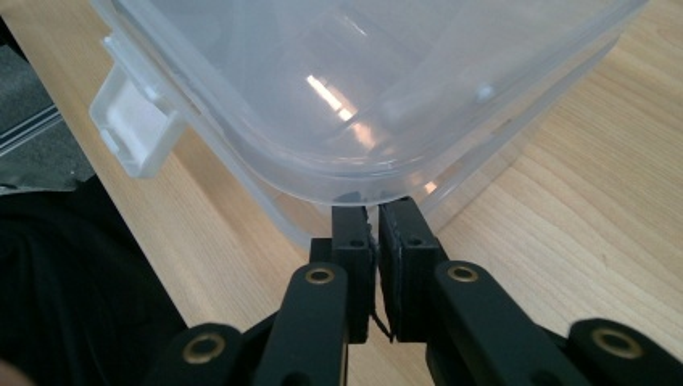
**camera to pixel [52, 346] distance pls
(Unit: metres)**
In camera coordinates, pixel [52, 346] has a depth of 0.224 metres.

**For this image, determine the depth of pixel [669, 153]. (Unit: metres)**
Measured from the camera, pixel [669, 153] is 0.235 metres away.

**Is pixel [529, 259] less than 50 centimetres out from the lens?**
yes

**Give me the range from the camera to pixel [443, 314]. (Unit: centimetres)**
Pixel [443, 314] appears at a camera distance of 6.4 centimetres.

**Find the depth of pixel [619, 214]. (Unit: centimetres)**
The range from the camera to pixel [619, 214] is 22.1 centimetres.

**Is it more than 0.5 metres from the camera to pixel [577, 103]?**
no

